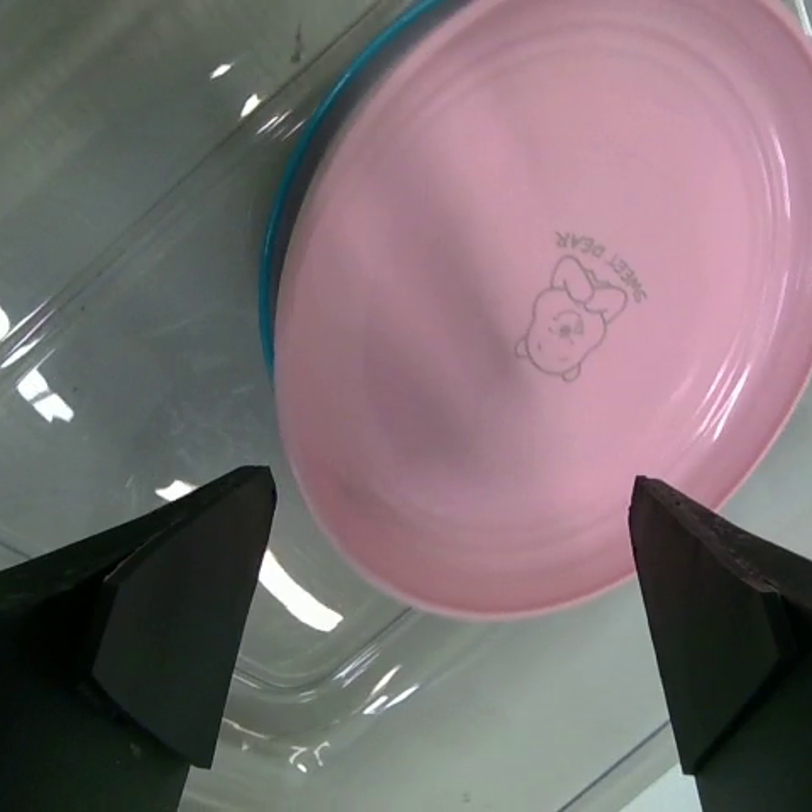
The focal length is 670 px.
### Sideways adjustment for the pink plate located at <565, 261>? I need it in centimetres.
right: 3.3 centimetres

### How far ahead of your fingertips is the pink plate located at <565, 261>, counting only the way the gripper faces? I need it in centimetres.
8.2 centimetres

